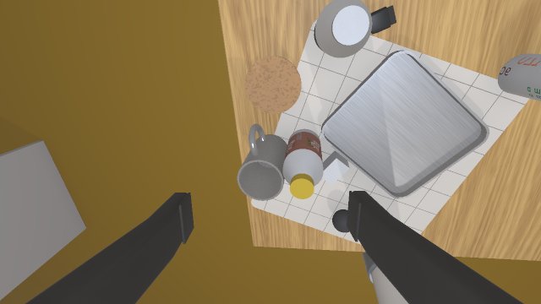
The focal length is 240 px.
Figure out whether the tray @ (403, 126) or the bottle @ (303, 163) is nearer the camera.
Options: the tray | the bottle
-> the bottle
Estimate the distance from the camera to the coaster @ (273, 84).
Options: 15.4 inches | 24.6 inches | 9.7 inches
-> 15.4 inches
please estimate depth for point (81, 224)
Options: 9.3 inches | 18.2 inches | 70.0 inches | 35.7 inches
-> 70.0 inches
What's the range from the camera to the mug @ (262, 174)?
Options: 7.8 inches | 17.0 inches | 80.7 inches | 37.0 inches
-> 17.0 inches
Report the depth value at the ball @ (341, 220).
Options: 17.4 inches | 10.7 inches
-> 17.4 inches
From the camera's point of view, is the plug @ (383, 19) more than 8 inches away?
Options: Yes | No
-> Yes
Is the block @ (335, 167) farther from the camera than point (288, 287), or is it the other way around?
Options: the block @ (335, 167) | point (288, 287)
-> point (288, 287)
